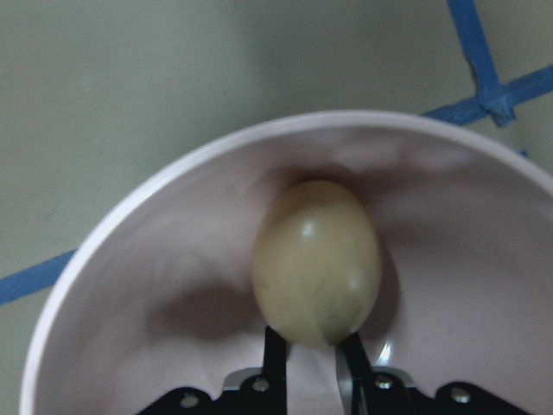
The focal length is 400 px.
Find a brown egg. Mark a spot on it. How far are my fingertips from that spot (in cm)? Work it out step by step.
Where the fingertips would meet: at (309, 352), depth ≈ 16.0 cm
Brown egg: at (315, 260), depth ≈ 14.0 cm
Ahead = object depth - fingertip depth = 14.0 - 16.0 = -2.0 cm
Right of the fingertips ≈ 0.0 cm
Down from the fingertips ≈ -3.9 cm
Distance = sqrt(ahead^2 + right^2 + down^2) = sqrt((-2.0)^2 + 0.0^2 + (-3.9)^2) = 4.4 cm
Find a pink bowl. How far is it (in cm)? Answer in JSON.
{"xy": [130, 260], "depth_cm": 15.4}
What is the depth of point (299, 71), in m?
0.154
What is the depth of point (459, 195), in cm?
14.9
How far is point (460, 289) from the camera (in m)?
0.153
